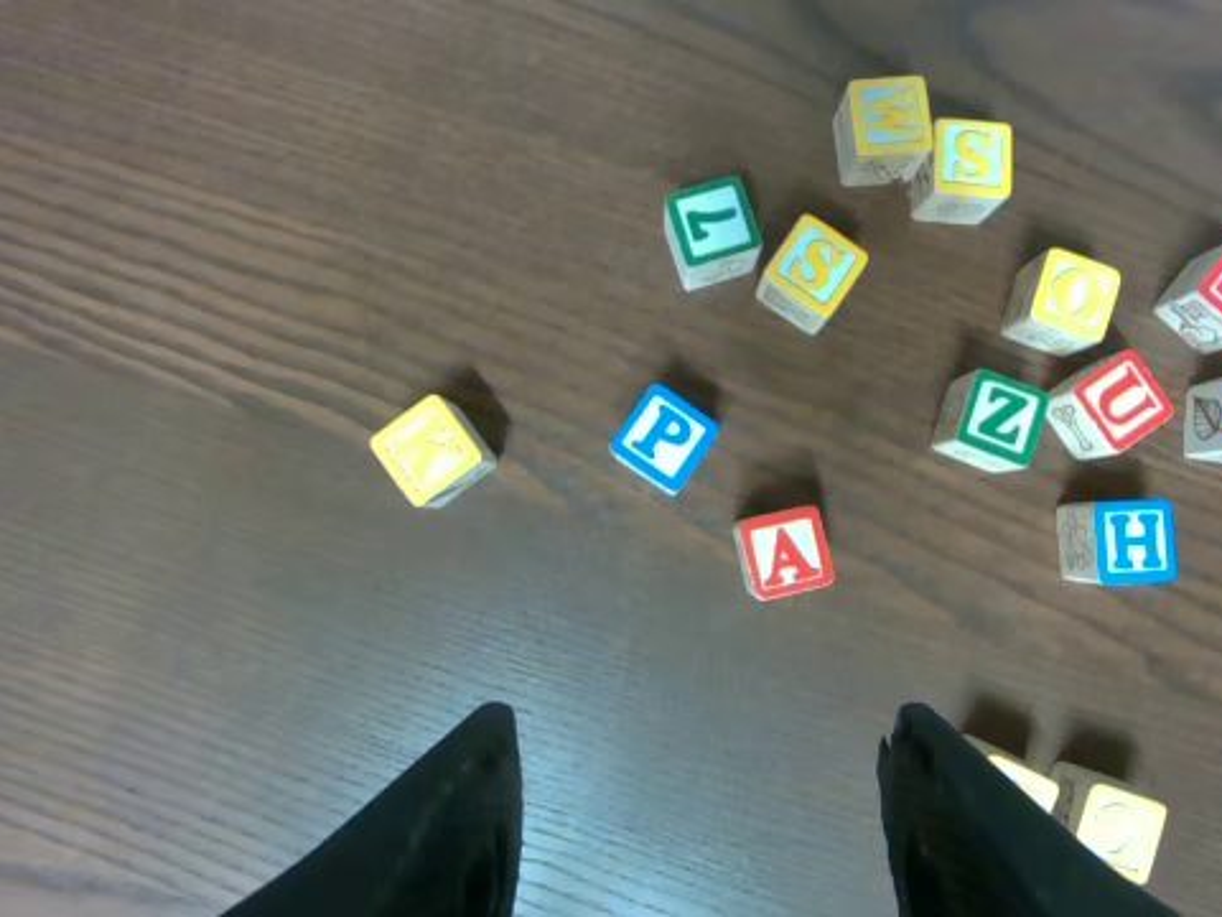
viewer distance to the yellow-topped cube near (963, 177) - 12 inches
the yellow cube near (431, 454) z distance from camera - 12 inches
